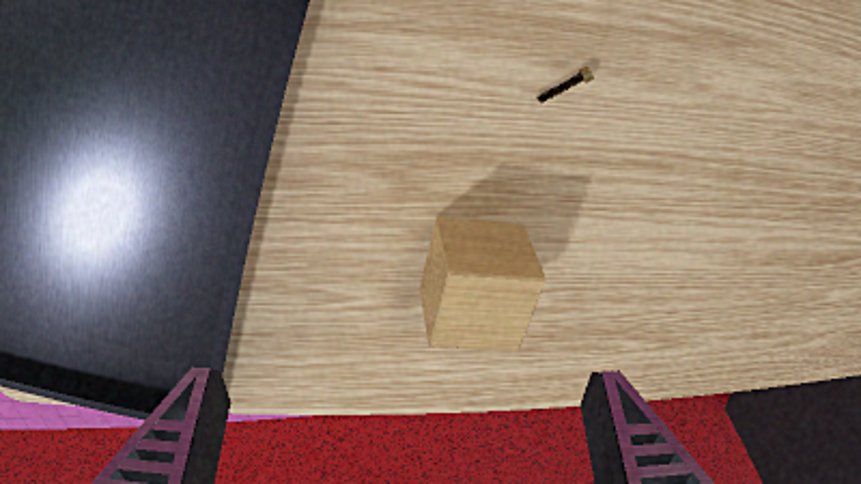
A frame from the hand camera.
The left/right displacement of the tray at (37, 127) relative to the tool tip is 0.153 metres left.
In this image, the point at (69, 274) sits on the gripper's left.
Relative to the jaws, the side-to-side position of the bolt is 0.063 metres right.
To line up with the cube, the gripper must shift right.
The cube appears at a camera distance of 0.256 metres.
